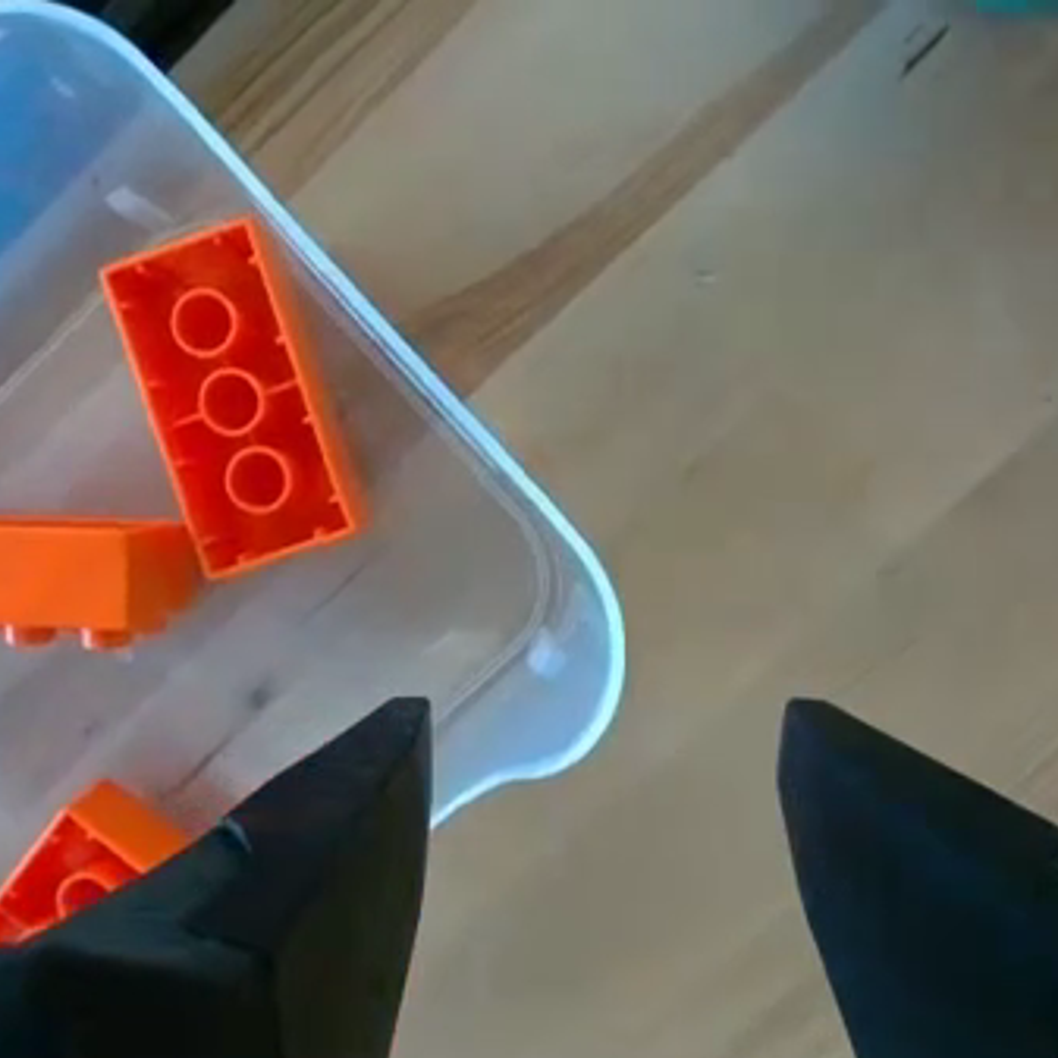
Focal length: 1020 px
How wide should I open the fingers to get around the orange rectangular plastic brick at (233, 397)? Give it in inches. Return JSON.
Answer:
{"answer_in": 1.3}
